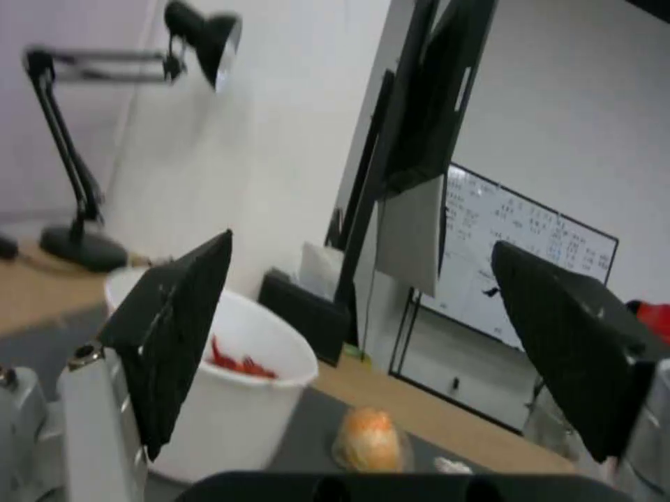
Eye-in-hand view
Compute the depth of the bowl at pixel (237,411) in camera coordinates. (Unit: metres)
0.292
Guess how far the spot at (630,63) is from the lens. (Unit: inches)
117.4
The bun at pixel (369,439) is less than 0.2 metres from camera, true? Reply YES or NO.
NO
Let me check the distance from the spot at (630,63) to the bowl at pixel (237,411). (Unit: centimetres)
404.9
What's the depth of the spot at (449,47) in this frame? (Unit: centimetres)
90.3
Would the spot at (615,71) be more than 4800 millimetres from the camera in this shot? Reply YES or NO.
NO
